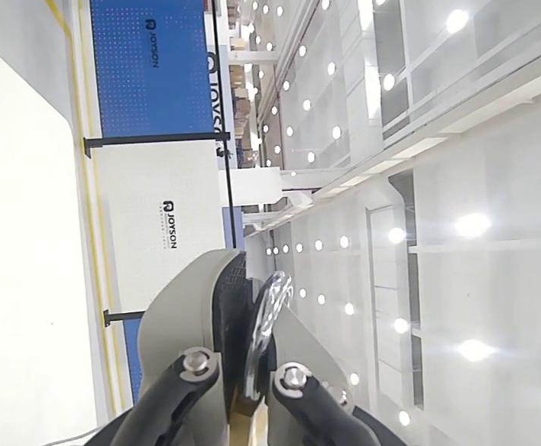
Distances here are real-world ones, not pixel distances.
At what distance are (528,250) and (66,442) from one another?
247.69 inches

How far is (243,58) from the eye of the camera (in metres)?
9.38

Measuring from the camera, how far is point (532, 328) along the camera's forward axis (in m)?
5.21

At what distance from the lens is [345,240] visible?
29.307ft

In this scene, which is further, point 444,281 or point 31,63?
point 444,281

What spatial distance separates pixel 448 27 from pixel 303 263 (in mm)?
6044

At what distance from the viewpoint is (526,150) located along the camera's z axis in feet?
17.58

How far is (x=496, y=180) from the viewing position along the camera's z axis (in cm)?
577.1

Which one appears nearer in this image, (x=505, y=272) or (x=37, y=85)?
(x=37, y=85)

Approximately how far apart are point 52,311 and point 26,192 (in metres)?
0.16

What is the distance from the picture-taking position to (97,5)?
3247 mm

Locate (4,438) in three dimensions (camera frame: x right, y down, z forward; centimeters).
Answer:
(-26.7, 21.1, 31.2)

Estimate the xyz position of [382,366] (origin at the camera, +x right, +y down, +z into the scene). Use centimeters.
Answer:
(256.6, 322.5, 796.1)

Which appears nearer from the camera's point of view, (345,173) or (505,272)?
(505,272)

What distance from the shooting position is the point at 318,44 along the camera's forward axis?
29.009ft

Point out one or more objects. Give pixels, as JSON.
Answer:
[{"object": "silver shackle", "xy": [247, 424]}]

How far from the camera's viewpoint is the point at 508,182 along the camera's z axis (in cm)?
558.5

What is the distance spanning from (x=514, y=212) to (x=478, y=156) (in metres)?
1.08
